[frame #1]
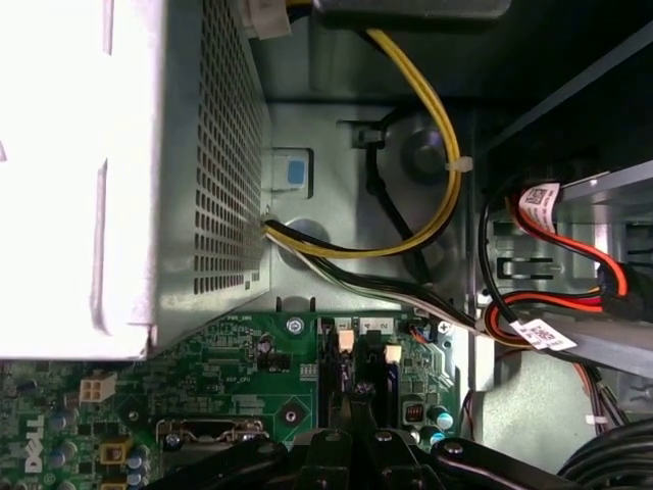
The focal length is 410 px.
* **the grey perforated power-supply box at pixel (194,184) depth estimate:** 74mm.
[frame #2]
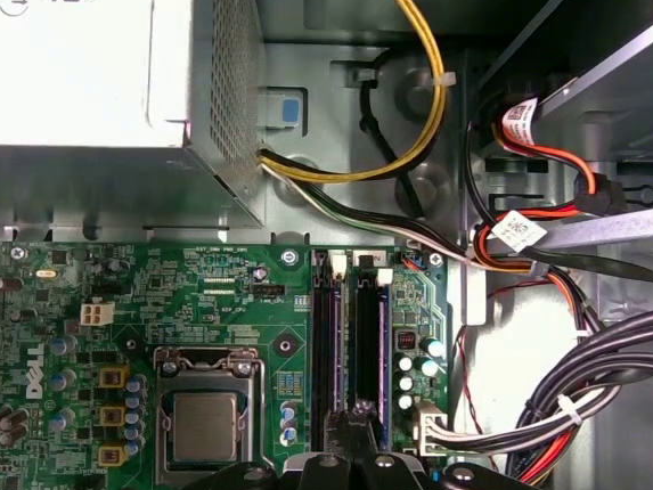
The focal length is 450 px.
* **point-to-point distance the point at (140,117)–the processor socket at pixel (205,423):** 169mm.
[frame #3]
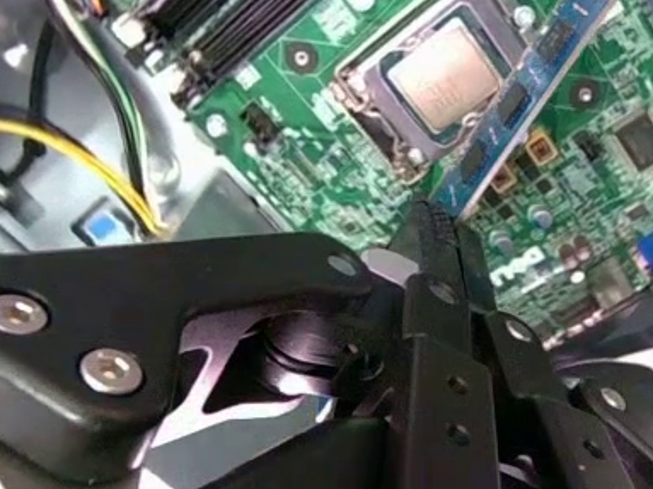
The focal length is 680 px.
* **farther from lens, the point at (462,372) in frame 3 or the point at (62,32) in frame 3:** The point at (62,32) in frame 3.
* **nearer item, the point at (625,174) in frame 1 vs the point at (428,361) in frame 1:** The point at (625,174) in frame 1.
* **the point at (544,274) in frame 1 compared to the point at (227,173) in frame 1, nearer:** The point at (227,173) in frame 1.
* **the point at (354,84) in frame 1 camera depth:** 191mm.
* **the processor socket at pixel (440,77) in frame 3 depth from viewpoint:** 246mm.
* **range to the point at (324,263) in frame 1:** 186mm.
